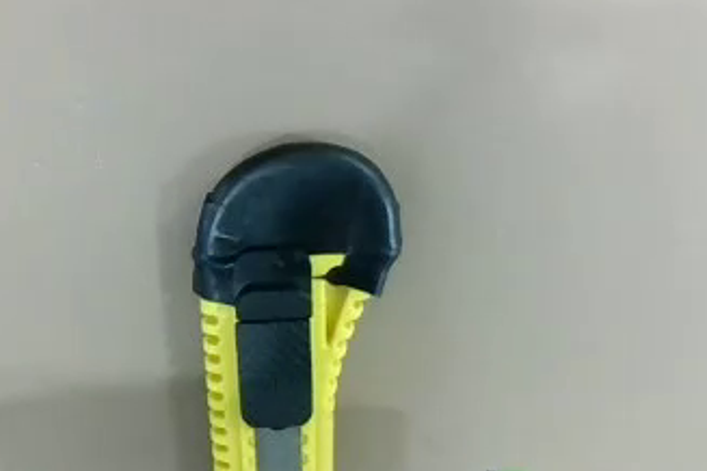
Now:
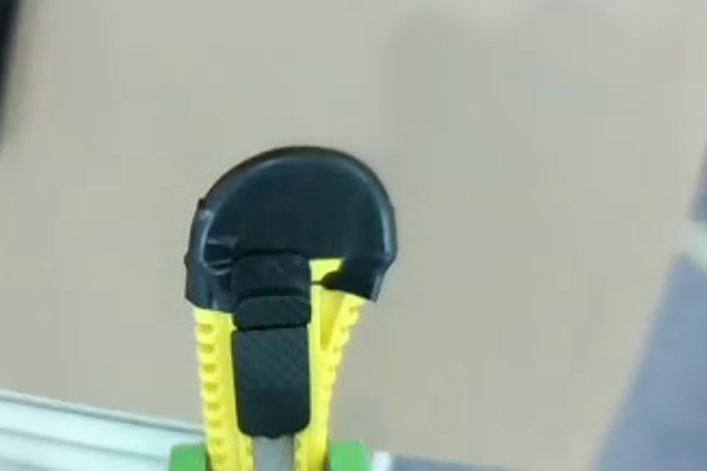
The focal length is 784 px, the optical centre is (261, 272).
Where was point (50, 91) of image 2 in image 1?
out of view
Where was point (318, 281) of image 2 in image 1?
moved
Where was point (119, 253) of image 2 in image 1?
out of view
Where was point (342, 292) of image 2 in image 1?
moved
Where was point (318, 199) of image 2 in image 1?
moved
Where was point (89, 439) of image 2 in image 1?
out of view
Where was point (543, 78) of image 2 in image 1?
out of view
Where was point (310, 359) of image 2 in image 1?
moved
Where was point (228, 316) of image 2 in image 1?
moved
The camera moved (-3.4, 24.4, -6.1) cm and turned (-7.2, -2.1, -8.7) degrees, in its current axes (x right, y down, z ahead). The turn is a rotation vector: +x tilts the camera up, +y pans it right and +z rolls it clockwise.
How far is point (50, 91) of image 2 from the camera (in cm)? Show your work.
Match in image 1: out of view, so can't triangulate
Estimated depth ≈ 30.9 cm
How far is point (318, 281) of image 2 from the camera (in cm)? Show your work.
Match in image 1: it moved, so can't triangulate
Estimated depth ≈ 12.9 cm
